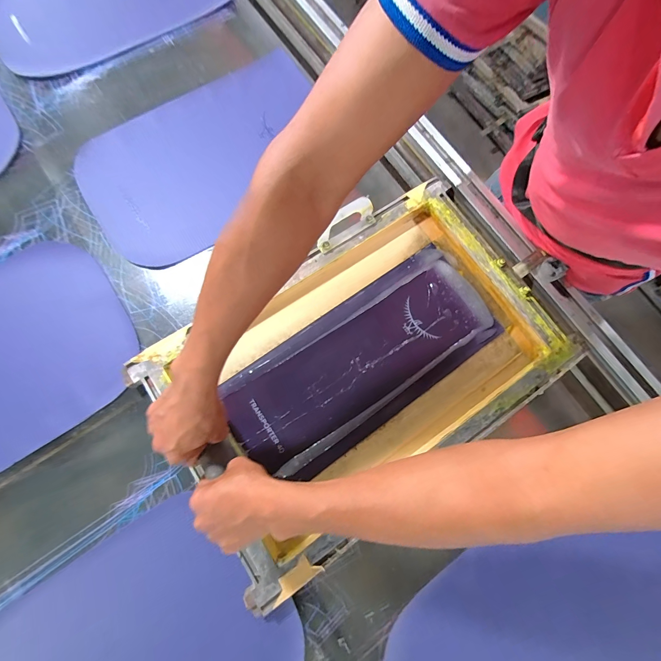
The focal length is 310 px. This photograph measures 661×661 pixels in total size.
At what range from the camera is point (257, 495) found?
32.7 centimetres

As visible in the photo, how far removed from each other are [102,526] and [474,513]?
0.530 metres

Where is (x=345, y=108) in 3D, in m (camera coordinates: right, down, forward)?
(0.011, -0.159, 0.220)

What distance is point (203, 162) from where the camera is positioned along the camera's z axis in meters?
0.795

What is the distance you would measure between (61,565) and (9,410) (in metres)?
0.251

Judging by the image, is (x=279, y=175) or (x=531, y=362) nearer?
(x=279, y=175)

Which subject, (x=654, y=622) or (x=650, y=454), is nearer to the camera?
(x=650, y=454)

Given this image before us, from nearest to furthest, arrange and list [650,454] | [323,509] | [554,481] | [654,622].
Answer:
[650,454], [554,481], [323,509], [654,622]

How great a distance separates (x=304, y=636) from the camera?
454mm

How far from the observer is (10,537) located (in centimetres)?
46.0

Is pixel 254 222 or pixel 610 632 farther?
pixel 610 632

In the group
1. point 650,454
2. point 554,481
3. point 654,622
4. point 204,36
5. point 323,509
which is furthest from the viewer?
point 204,36

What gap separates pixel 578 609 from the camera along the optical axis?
19.24 inches

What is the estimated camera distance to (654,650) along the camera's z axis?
45.7 centimetres

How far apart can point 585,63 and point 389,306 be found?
1.275ft

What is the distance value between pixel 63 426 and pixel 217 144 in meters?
0.704

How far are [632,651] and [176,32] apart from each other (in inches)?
53.81

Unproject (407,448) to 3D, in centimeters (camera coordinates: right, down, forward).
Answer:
(12.7, 19.4, 51.1)

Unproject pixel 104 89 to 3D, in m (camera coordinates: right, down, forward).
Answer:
(-0.454, -0.484, 0.615)

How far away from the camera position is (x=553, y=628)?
18.88 inches

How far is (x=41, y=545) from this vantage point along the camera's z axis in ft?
1.505

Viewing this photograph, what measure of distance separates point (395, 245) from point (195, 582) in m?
0.641

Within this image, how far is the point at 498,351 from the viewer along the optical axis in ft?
1.820
